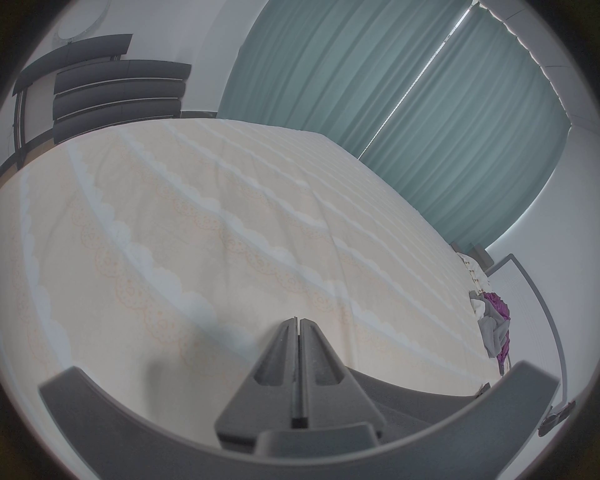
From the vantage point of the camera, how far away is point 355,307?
14.3cm

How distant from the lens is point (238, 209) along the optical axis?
0.496 ft

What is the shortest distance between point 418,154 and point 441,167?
0.240 m

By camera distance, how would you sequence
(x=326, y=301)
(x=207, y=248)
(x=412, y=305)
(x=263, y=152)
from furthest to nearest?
(x=263, y=152) → (x=412, y=305) → (x=326, y=301) → (x=207, y=248)

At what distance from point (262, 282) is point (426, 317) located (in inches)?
9.87

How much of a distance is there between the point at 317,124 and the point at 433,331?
1607 mm

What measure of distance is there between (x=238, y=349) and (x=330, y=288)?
9.2 cm

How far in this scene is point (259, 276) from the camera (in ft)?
0.386

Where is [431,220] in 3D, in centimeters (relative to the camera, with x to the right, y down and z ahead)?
(129.0, -19.2, 131.3)

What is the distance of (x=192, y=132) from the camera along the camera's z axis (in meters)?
0.208

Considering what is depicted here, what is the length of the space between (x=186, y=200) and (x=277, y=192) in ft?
0.365

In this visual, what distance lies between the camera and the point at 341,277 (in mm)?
158

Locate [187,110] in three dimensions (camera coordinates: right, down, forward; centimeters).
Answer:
(-110.9, -127.7, 111.8)

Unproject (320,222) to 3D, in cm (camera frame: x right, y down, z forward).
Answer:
(2.6, -2.3, 20.6)

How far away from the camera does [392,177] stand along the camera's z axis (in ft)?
4.172

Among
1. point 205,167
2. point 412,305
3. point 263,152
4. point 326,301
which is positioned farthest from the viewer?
point 263,152

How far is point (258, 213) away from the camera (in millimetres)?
162

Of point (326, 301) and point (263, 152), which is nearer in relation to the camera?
point (326, 301)

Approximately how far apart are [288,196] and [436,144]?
5.093ft

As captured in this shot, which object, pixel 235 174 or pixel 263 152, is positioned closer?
pixel 235 174

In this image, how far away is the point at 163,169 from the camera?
13.1 centimetres

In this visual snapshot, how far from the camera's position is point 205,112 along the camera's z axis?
51.30 inches

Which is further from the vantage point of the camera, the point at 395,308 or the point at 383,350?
the point at 395,308
